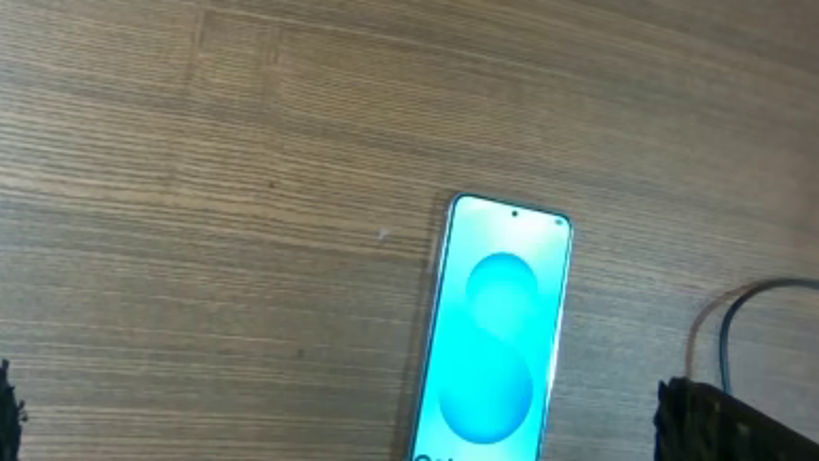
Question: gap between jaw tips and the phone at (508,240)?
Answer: That's about 26.8 centimetres.

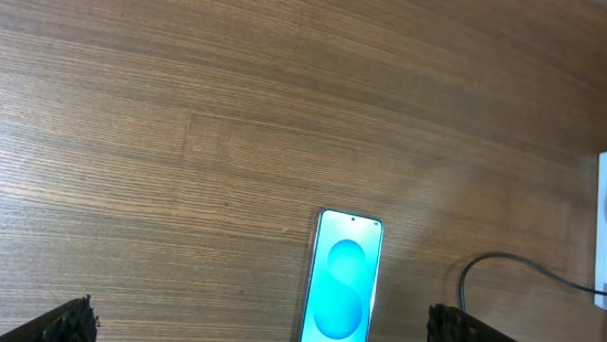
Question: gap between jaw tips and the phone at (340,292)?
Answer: That's about 26.4 centimetres.

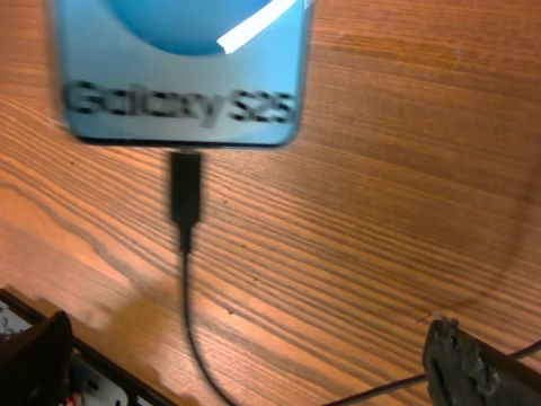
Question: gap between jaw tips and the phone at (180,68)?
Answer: That's about 7.2 centimetres.

